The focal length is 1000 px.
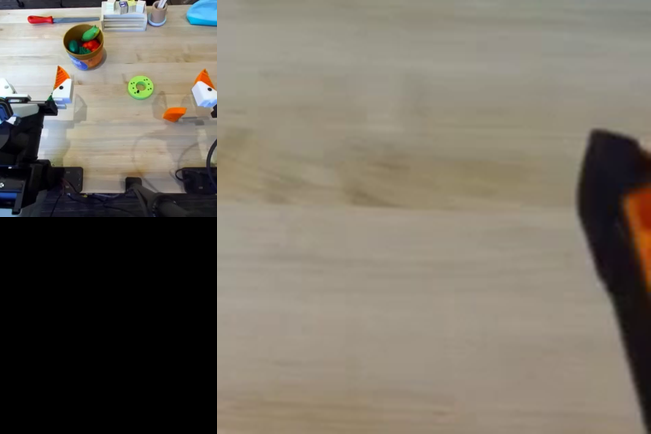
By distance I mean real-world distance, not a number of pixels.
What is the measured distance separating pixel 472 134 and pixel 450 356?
118 millimetres

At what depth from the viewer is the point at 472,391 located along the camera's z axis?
0.344 meters

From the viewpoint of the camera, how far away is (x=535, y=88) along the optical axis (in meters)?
0.462

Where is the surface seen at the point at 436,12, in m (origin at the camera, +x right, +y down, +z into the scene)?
(0.001, -0.104, 0.502)

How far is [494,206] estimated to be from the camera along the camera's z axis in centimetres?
40.5

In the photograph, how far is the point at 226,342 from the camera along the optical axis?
35.1 centimetres

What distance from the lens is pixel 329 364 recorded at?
0.347 m

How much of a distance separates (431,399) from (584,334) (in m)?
0.062

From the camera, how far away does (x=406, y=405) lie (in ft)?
1.109

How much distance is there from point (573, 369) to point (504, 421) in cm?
3.3

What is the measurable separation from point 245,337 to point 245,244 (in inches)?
1.73

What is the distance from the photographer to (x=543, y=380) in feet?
1.144

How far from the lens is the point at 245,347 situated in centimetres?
34.9

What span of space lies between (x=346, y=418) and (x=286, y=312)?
0.049 m

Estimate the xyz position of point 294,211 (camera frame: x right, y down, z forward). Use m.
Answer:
(-0.056, -0.002, 0.398)

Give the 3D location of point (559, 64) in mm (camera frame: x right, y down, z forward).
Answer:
(59, -72, 474)

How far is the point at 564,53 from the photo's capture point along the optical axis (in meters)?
0.482
